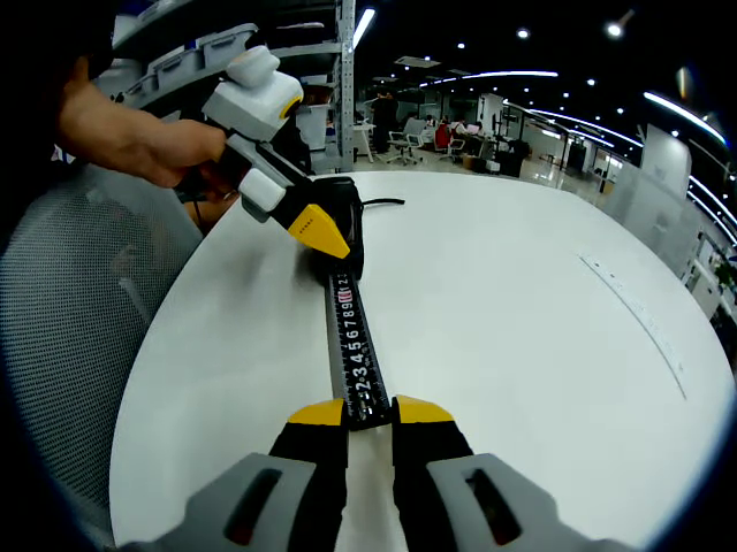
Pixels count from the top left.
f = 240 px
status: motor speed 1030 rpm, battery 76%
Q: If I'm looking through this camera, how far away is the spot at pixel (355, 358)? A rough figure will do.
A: ~14 centimetres.
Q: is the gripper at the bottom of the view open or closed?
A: it's mostly closed, with its tips pinched around the end of a black strip.
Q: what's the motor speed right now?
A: 1030 rpm
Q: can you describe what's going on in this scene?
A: a gripper at the bottom of the view is holding the end of a black measuring tape over a white table, while a hand on the left works another gripper with yellow tips near the tape's body. there's a mesh chair beside the table and shelves with bins behind it. further back is an office with people, desks and bright strip lights on a dark ceiling.
